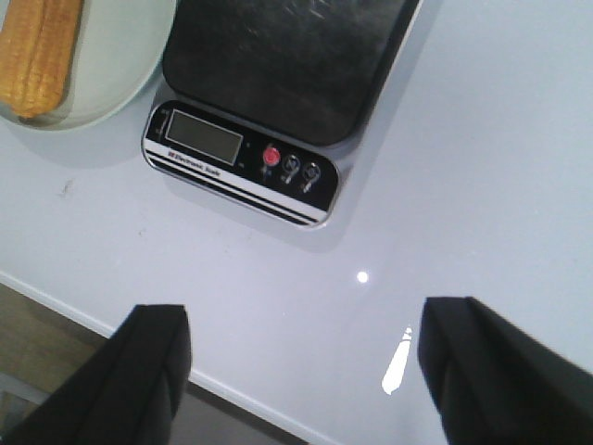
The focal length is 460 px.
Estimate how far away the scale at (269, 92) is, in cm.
30.2
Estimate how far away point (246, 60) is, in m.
0.288
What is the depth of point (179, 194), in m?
0.345
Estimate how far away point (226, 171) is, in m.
0.310
